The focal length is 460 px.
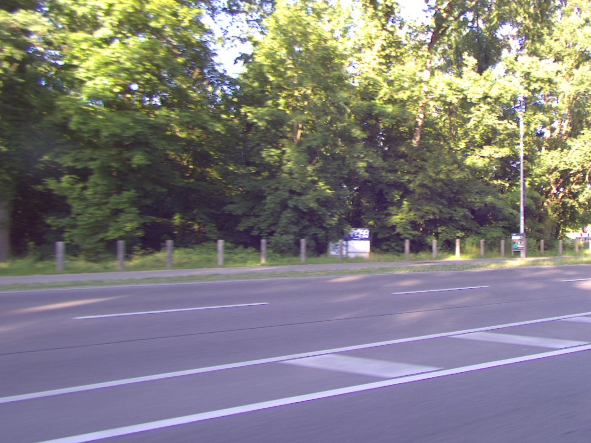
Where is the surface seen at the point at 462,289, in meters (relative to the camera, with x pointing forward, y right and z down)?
(9.65, 3.61, 1.41)

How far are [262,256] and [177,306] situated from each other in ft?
32.4

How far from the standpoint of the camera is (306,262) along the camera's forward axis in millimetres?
16419

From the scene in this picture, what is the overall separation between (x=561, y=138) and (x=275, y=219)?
66.3ft

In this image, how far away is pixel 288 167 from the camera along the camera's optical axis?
1982 centimetres

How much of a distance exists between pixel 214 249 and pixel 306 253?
3.66 meters

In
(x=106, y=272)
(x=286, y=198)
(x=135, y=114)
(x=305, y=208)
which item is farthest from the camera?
(x=305, y=208)

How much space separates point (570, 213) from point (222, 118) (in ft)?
85.4

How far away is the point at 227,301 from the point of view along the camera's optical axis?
8174 millimetres

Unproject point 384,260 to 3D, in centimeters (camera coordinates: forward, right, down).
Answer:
(1666, 327, 138)

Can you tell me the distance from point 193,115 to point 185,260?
500 cm

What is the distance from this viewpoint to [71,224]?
66.1ft

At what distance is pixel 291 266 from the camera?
1399cm

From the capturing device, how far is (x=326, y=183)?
2022 centimetres

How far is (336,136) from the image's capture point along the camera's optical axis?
30663mm

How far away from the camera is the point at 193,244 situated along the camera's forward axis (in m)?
19.6

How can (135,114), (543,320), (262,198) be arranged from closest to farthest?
1. (543,320)
2. (135,114)
3. (262,198)

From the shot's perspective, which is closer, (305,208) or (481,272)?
(481,272)

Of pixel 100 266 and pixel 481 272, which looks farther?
pixel 100 266

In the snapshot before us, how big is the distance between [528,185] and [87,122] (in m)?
22.8

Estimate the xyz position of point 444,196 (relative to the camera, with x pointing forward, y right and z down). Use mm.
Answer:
(25074, 8349, -1341)

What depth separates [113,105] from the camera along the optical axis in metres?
17.9

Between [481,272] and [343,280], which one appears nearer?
[343,280]
